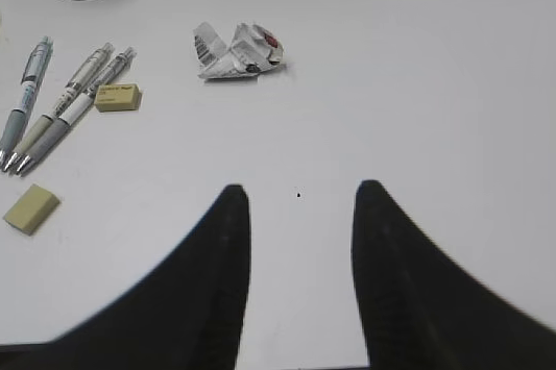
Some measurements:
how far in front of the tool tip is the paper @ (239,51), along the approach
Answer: Estimated 33.6 centimeters.
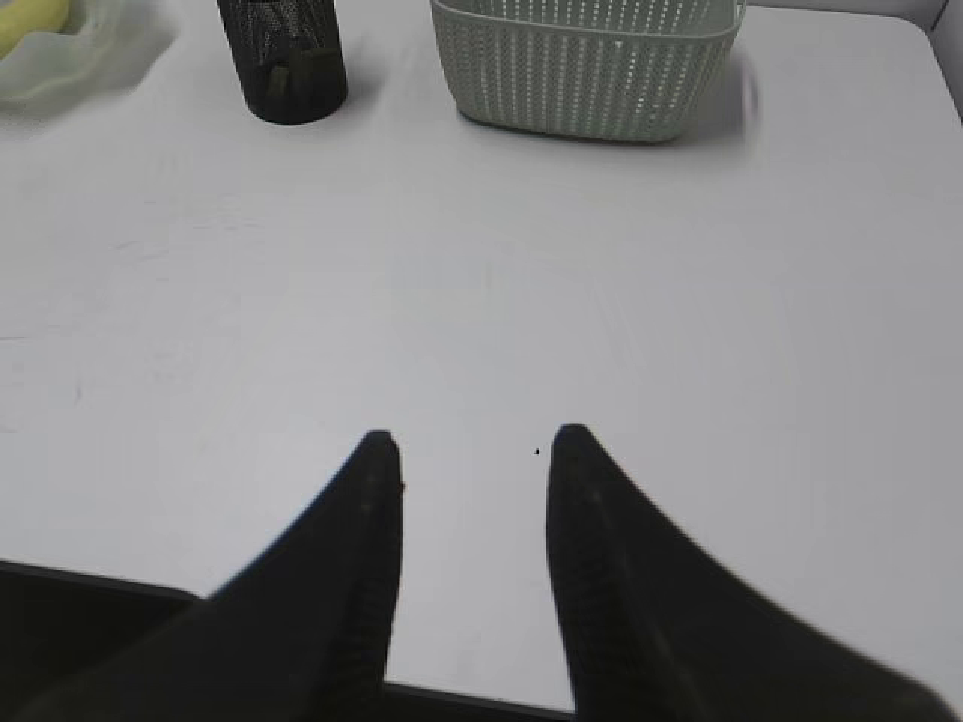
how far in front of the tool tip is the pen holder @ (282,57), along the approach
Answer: Estimated 43.0 centimeters.
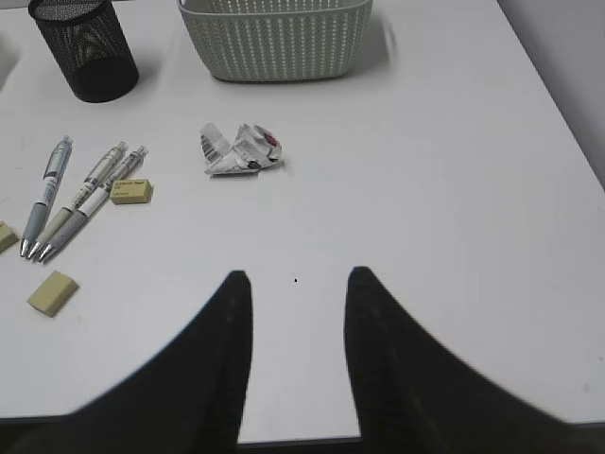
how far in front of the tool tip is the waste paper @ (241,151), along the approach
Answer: Estimated 32.0 centimeters.
